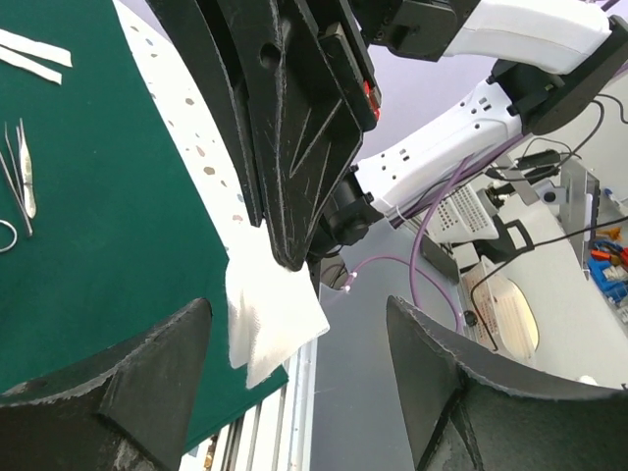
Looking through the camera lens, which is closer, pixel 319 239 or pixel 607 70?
pixel 607 70

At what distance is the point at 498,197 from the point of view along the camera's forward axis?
1368 millimetres

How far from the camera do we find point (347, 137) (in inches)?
7.32

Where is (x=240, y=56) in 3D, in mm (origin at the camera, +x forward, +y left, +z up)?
(142, 30, 68)

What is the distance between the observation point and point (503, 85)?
16.94 inches

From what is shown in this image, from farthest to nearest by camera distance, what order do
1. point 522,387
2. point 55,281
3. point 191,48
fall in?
point 55,281 > point 191,48 > point 522,387

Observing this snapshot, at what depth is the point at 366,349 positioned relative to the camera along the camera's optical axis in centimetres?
57.0

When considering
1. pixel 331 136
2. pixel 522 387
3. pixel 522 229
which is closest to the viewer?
pixel 522 387

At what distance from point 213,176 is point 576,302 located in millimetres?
2227

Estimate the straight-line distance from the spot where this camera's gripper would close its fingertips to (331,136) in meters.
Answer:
0.084

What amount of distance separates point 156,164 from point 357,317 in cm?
36.2

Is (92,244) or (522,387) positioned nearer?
(522,387)

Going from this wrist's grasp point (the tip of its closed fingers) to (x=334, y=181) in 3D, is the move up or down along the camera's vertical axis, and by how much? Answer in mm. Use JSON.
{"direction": "up", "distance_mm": 51}

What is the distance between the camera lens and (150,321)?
0.362 meters

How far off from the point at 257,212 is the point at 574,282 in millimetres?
2427

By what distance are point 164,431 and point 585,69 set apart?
1.469ft

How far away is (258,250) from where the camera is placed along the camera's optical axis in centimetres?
14.3

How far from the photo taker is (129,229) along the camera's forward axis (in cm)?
39.6

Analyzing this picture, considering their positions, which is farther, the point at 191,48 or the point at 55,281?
the point at 55,281

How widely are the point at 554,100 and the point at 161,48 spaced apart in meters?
0.571

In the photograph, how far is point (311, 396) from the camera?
451 millimetres

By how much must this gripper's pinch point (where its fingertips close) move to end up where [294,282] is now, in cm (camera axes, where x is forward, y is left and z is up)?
(1.1, 0.2, 0.6)

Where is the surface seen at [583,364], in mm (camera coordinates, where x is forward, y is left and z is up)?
(1990, -1384, -662)

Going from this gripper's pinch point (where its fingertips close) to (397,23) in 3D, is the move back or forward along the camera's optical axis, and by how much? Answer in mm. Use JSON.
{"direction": "forward", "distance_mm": 84}

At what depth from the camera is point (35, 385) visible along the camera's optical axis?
0.236 ft

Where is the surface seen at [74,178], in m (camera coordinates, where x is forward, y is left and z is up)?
(0.381, 0.248, 0.061)

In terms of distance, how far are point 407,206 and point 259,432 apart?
562mm
